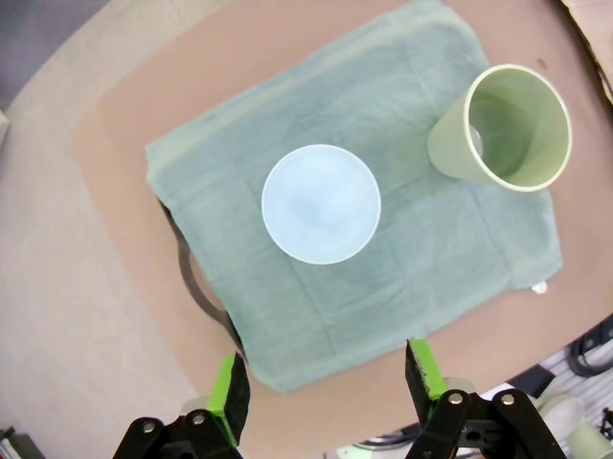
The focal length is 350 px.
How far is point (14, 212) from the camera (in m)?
1.297
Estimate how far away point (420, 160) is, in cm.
36.4
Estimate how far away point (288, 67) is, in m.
0.367
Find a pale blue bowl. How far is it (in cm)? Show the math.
Pixel: (320, 195)
Endpoints: (278, 162), (363, 246)
Apparent span = √((363 - 278)² + (246 - 162)²) = 120 px
Real span ≈ 12.0 cm
Distance from the camera = focal length × real span / apparent span = 350 × 12.0 / 120 = 35.0 cm
